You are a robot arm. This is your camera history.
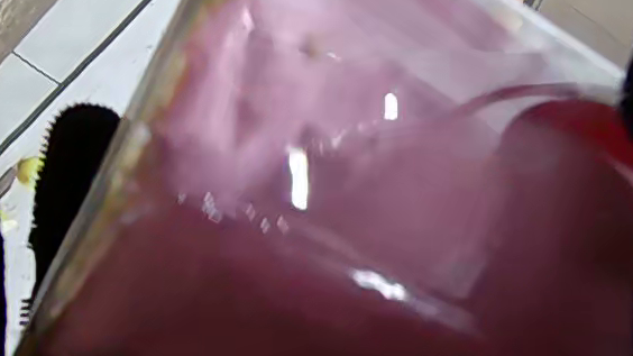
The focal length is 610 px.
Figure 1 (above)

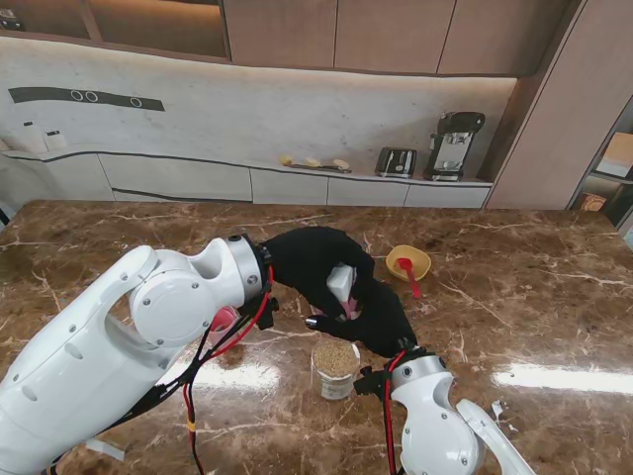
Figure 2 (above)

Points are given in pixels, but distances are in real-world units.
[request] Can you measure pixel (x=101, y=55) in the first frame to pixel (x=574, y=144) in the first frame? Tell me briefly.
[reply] I'd say 74.5cm.
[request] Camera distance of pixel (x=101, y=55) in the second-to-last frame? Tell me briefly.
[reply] The camera is 74.9cm from pixel (x=101, y=55) in the second-to-last frame.
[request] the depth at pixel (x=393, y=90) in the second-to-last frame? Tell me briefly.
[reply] Its depth is about 7.8cm.
